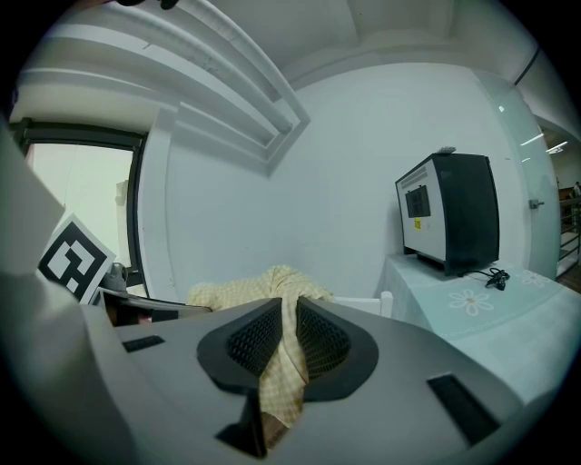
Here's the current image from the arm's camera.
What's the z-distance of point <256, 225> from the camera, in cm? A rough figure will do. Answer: 112 centimetres
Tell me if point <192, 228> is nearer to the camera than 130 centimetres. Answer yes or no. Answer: yes
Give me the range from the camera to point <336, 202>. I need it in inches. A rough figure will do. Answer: 41 inches
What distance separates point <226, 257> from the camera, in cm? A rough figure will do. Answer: 83 centimetres
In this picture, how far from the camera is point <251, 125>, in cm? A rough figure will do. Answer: 109 centimetres
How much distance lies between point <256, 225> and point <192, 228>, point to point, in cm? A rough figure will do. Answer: 52 centimetres
